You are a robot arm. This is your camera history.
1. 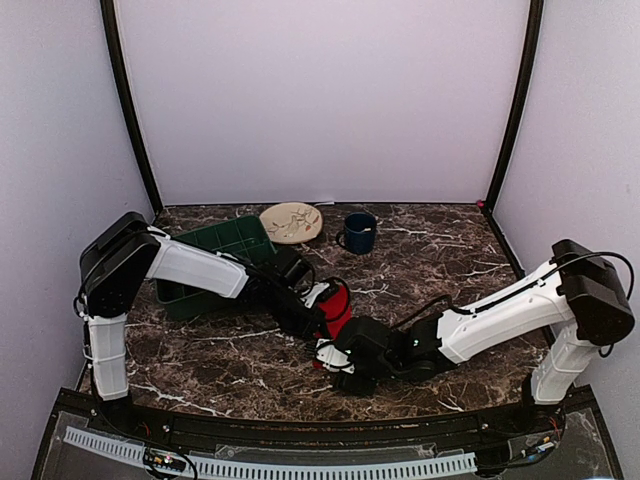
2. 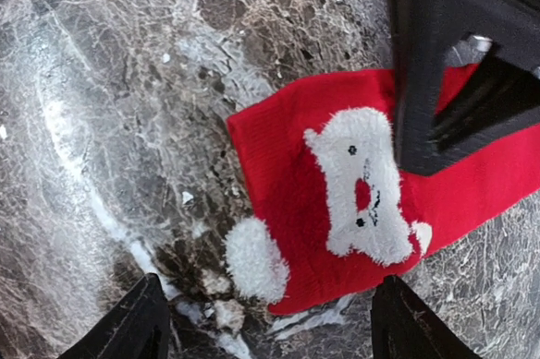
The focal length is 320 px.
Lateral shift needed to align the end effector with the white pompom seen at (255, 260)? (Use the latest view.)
left by 5 mm
